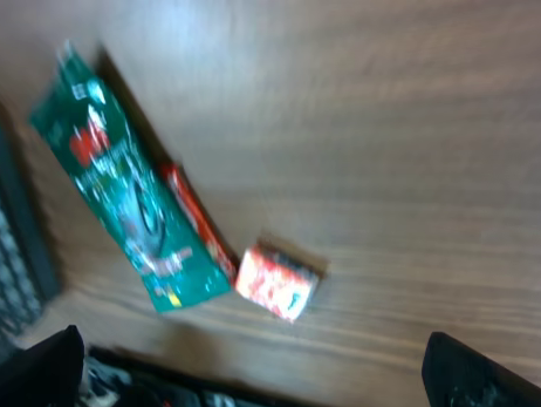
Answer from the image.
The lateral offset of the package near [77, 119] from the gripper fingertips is 190 millimeters to the left.
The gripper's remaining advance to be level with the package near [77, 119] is 335 millimeters.
